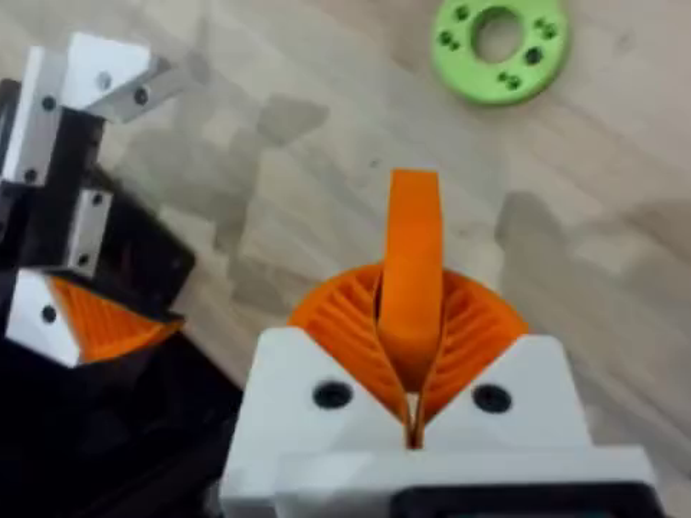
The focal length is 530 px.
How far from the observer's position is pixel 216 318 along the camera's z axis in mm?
487

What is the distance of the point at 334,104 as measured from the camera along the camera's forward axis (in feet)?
1.364

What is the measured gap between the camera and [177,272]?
48.6cm

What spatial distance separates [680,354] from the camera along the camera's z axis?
1.043 feet

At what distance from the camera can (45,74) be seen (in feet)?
0.950

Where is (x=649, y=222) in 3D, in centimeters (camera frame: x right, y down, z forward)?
(19.5, -2.4, 32.1)

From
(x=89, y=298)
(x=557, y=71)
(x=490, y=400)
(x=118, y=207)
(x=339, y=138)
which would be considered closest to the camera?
(x=490, y=400)

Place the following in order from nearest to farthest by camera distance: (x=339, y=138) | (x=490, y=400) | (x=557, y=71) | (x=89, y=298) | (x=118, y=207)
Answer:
(x=490, y=400), (x=89, y=298), (x=557, y=71), (x=339, y=138), (x=118, y=207)

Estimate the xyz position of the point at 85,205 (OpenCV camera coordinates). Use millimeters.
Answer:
(-146, -31, 312)

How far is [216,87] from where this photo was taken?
0.464 m

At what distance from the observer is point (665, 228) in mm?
317

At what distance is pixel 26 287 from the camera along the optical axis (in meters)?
0.288

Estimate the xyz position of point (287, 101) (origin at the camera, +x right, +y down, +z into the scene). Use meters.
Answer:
(-0.047, -0.129, 0.435)

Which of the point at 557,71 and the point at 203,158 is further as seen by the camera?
the point at 203,158

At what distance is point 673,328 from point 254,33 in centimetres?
38.7

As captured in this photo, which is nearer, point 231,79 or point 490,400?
point 490,400

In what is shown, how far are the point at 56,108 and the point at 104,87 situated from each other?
0.100 ft

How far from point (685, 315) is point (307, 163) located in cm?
29.5

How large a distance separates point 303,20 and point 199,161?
15.2 centimetres

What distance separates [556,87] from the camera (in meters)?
0.340

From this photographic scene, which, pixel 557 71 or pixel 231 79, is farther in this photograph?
pixel 231 79

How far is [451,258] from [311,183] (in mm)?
131

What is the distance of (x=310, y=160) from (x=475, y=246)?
15.2cm
